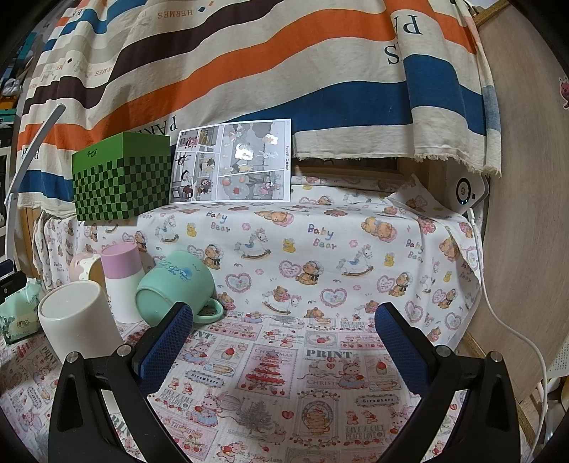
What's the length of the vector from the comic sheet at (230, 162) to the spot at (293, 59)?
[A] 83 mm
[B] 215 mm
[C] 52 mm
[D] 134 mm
B
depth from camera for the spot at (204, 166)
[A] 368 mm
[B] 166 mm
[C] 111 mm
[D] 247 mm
A
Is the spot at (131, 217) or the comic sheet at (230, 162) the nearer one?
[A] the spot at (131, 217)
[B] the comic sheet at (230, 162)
A
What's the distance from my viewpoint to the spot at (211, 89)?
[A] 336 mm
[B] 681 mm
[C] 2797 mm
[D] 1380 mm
A
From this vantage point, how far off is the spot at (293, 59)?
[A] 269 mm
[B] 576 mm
A
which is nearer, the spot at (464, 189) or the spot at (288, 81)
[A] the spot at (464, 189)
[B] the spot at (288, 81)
A
